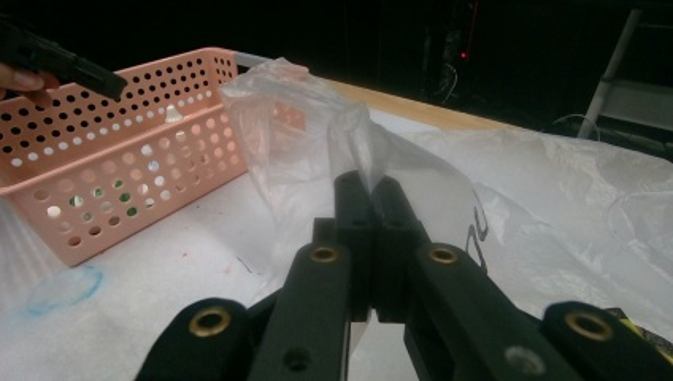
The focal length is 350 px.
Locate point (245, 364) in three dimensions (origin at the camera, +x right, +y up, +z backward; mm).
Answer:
(-15, -28, -56)

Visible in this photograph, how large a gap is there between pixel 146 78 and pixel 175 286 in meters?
0.33

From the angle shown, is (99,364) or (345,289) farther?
(99,364)

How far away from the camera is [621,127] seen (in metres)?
1.41

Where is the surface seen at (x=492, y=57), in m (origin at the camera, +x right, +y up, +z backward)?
(0.798, 0.673, -1.746)

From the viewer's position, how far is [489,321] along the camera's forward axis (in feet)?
0.17

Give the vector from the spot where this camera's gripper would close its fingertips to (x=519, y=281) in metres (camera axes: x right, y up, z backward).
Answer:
(0.112, -0.054, -0.113)

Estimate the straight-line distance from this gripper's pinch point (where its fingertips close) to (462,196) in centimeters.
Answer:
6.0

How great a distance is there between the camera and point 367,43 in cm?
183.5

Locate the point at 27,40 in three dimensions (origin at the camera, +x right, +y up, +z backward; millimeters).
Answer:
(-246, 120, -274)

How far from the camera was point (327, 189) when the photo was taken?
0.16 m

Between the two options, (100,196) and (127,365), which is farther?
(100,196)

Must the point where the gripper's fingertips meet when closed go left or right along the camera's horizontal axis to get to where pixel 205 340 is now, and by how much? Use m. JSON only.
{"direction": "left", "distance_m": 0.029}

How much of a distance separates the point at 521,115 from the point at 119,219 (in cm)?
180.8

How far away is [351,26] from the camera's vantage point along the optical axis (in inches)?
65.50

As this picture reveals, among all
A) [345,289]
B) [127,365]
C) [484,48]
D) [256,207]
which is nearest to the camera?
[345,289]

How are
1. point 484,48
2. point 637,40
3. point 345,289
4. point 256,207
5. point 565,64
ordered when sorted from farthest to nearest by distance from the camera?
1. point 484,48
2. point 565,64
3. point 637,40
4. point 256,207
5. point 345,289

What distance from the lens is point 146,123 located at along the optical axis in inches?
18.16

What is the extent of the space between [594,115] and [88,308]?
1.66 meters

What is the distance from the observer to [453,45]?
6.051 feet

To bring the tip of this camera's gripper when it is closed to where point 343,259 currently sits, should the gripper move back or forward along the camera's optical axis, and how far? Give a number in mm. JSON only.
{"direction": "back", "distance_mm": 43}

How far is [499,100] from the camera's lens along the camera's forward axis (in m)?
1.77

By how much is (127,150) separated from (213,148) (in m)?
0.08

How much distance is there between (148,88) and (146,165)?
221 millimetres

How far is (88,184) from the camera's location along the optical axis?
254 mm

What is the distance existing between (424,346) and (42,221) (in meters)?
0.28

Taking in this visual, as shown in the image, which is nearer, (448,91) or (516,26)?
(516,26)
